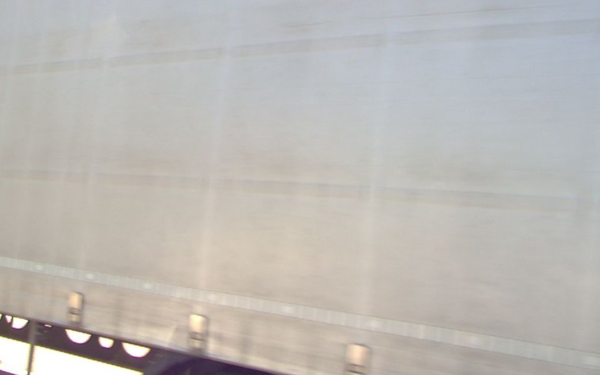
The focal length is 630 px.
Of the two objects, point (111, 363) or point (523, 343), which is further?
point (111, 363)

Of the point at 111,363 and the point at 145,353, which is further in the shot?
the point at 111,363

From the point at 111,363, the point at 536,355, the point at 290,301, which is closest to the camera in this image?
the point at 536,355

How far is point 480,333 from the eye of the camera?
2.07m

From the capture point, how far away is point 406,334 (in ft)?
6.99

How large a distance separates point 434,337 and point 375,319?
20cm

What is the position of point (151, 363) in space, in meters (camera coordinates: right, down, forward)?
(-0.70, 0.81, 2.88)

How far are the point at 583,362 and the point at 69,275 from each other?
203 cm

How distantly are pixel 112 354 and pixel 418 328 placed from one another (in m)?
1.66

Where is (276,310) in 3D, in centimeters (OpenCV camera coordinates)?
(-9, 43, 229)

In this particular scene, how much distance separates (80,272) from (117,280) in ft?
0.70

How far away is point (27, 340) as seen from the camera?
3508 millimetres

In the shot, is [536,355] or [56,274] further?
[56,274]

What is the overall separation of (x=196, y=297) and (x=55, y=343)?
1.37 m

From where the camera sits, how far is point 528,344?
203cm

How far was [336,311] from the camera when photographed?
221 cm

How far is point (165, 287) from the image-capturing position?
8.37 ft

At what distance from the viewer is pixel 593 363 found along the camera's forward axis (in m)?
1.94

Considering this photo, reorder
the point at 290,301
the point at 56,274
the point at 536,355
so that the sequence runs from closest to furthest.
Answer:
the point at 536,355 → the point at 290,301 → the point at 56,274

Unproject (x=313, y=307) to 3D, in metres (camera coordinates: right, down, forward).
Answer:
(0.04, 0.41, 2.24)

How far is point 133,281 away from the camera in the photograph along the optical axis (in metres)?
2.62

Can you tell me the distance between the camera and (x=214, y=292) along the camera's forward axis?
2451mm

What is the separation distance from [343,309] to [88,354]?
181 centimetres
